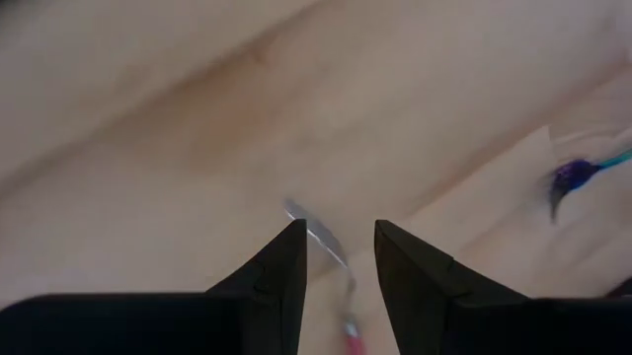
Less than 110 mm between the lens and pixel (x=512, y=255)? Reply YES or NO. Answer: NO
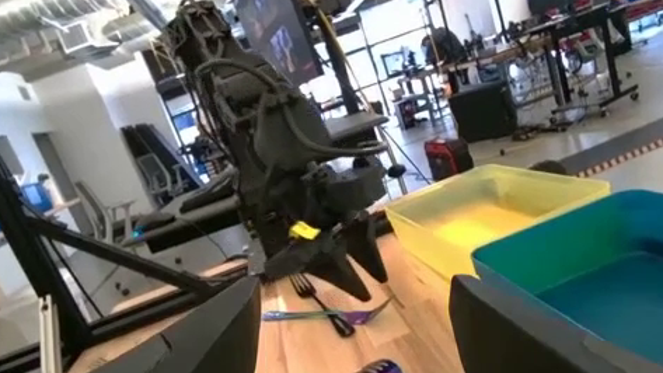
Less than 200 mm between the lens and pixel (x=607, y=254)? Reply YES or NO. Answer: NO
